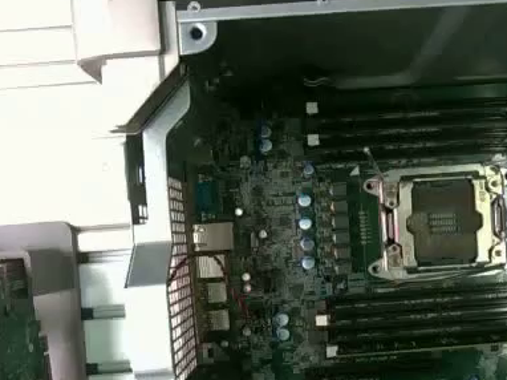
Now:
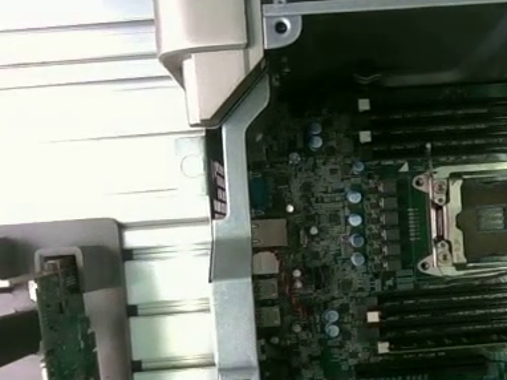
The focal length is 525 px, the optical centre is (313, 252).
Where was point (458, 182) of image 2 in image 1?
[409, 185]
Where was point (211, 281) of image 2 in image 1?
[128, 286]
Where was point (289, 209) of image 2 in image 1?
[238, 212]
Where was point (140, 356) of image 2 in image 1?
[95, 359]
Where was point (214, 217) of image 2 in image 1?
[137, 222]
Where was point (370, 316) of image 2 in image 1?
[319, 320]
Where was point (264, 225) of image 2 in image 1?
[211, 229]
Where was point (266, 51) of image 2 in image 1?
[182, 57]
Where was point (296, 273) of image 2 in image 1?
[245, 276]
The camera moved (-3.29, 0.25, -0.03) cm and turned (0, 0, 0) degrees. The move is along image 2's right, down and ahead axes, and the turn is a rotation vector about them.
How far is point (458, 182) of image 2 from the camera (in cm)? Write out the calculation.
In image 1: (409, 185)
Lens distortion: small
Corrected for the turn = (409, 185) rotated by (0, 0, 0) degrees = (409, 185)
Disparity in x = 409 - 458 = -49 px
Pixels from centre = 409 - 313 = 96 px
Depth = (focal length · move right - pixels from centre · move ahead) / disparity = (525 · (-3.29) - 96 · (-0.03)) / (-49) = (-1727.25 - (-2.88)) / (-49) = -1724.37 / (-49) = 35.2 cm
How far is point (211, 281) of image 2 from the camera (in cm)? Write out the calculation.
In image 1: (128, 286)
Lens distortion: small
Corrected for the turn = (128, 286) rotated by (0, 0, 0) degrees = (128, 286)
Disparity in x = 128 - 211 = -83 px
Pixels from centre = 128 - 313 = -185 px
Depth = (focal length · move right - pixels from centre · move ahead) / disparity = (525 · (-3.29) - (-185) · (-0.03)) / (-83) = (-1727.25 - 5.55) / (-83) = -1732.8 / (-83) = 20.9 cm
